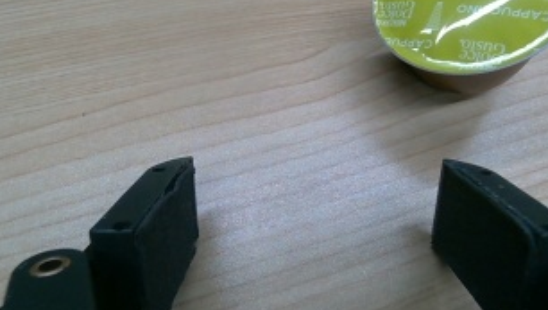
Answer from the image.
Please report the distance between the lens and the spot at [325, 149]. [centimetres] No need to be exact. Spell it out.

Twelve centimetres.

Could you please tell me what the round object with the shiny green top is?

It is a Nescafé Dolce Gusto cappuccino coffee pod.

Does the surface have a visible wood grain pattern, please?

Yes, it does.

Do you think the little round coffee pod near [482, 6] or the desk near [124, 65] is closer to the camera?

The little round coffee pod.

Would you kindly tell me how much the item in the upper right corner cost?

Sorry, I can't tell from the photo.

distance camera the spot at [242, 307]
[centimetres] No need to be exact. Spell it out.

Ten centimetres.

